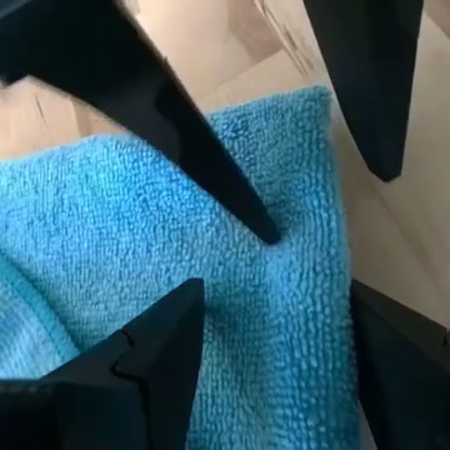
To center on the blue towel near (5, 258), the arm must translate left.
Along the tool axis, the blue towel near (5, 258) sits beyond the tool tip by 3.3cm.
